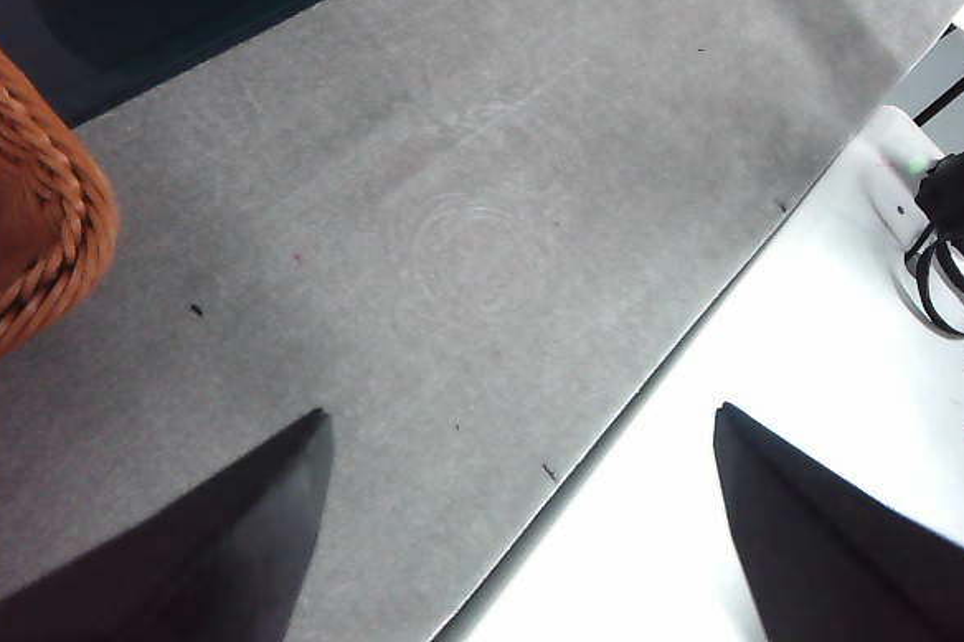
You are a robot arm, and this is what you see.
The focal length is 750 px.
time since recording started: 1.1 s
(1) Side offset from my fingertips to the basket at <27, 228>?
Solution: Left by 159 millimeters.
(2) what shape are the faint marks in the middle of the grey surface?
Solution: circular
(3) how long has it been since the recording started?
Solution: it's been 1.1 seconds since the recording started.
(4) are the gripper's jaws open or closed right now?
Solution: open
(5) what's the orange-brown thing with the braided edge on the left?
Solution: a woven basket
